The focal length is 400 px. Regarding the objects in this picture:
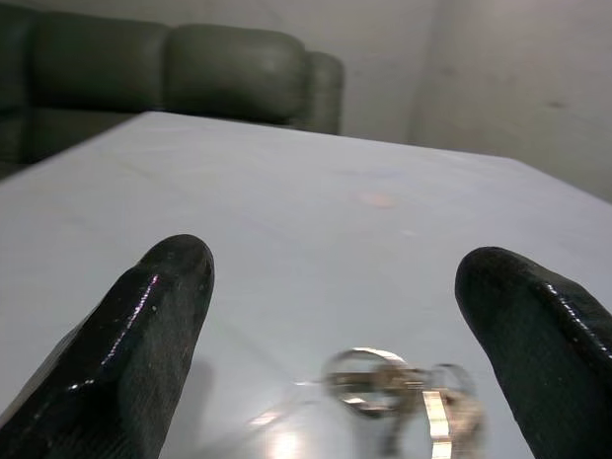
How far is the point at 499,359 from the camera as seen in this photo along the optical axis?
0.282ft

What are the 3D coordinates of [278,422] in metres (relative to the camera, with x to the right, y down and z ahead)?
(-0.012, 0.087, 0.183)

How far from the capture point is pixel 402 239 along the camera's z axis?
0.387m

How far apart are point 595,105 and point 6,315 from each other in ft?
3.363

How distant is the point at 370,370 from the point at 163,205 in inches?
10.42

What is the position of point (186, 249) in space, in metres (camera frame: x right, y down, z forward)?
(-0.028, 0.004, 0.093)

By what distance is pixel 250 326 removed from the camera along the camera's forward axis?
0.241m

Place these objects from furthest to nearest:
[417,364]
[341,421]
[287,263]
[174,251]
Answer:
1. [287,263]
2. [417,364]
3. [341,421]
4. [174,251]

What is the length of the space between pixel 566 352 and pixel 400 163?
2.295 ft

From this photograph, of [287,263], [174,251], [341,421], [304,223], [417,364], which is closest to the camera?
[174,251]

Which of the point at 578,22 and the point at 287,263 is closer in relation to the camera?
the point at 287,263

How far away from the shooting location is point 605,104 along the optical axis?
2.670 ft

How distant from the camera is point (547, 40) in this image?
936mm

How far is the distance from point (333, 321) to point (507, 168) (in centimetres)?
69.0

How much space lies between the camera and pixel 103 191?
0.404m

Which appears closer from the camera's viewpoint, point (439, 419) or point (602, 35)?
point (439, 419)

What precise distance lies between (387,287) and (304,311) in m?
0.074

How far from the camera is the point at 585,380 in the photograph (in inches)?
2.42

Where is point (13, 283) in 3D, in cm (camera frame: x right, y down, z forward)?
(-18.3, 3.4, 25.2)

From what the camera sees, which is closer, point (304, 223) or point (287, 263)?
point (287, 263)

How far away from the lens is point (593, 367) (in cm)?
6.0

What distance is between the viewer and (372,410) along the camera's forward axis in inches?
7.65

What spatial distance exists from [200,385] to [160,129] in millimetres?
660
